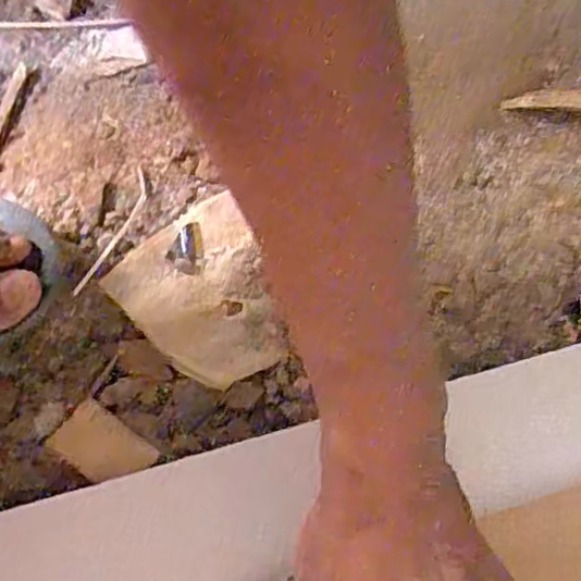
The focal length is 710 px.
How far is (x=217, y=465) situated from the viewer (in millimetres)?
353

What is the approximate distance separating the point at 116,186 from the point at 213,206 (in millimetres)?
76

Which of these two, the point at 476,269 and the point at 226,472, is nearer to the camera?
the point at 226,472

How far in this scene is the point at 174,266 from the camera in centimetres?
43.9

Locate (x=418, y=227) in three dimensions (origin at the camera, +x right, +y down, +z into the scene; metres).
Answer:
(0.080, -0.039, 0.438)

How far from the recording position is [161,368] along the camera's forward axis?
16.35 inches

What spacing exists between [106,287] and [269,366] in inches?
4.39

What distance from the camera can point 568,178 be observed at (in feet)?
1.500

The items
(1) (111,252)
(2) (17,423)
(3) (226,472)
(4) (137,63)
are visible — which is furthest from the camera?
(4) (137,63)

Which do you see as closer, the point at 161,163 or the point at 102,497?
the point at 102,497

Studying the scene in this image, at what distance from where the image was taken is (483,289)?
1.394ft

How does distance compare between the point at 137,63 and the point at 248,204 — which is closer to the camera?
the point at 248,204

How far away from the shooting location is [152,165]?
49.1 centimetres

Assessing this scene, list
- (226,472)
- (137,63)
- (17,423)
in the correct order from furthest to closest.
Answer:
(137,63), (17,423), (226,472)

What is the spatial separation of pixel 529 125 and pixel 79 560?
14.88 inches

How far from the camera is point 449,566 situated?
23.0 centimetres

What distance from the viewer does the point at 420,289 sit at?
1.386 feet

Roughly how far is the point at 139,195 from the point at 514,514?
308mm

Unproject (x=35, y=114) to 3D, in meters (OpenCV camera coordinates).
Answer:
(-0.190, -0.131, 0.539)

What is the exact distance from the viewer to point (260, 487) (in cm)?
34.3

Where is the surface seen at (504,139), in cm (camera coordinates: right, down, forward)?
(14.3, -10.1, 46.9)

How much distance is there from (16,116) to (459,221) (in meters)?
0.334

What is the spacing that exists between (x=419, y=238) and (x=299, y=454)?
16.2cm
